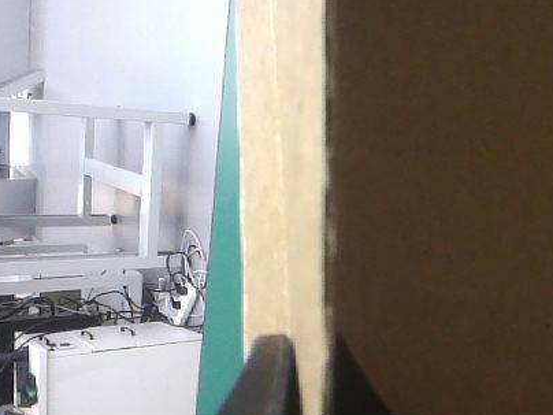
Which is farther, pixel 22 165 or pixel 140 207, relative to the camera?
pixel 22 165

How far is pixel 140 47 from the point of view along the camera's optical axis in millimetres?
2852

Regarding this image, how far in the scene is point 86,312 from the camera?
8.593ft

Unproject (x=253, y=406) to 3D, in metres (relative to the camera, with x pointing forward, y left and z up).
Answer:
(0.090, 0.003, -0.026)

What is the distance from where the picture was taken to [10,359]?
223.7 centimetres

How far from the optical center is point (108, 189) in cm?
315.8

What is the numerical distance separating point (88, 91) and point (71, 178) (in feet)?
1.530

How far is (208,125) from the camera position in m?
2.348

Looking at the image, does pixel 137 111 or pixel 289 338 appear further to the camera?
pixel 137 111

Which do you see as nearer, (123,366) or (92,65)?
(123,366)

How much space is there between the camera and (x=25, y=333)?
2357 millimetres

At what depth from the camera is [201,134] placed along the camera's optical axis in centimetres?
240.3

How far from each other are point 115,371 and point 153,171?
2.356 feet

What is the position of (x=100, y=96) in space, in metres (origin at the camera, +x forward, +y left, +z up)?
(3.263, 0.839, 0.531)

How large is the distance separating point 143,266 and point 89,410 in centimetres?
58.6

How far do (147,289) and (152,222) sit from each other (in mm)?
367

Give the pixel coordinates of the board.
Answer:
[519,182]

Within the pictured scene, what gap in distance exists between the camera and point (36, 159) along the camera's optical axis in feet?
13.572
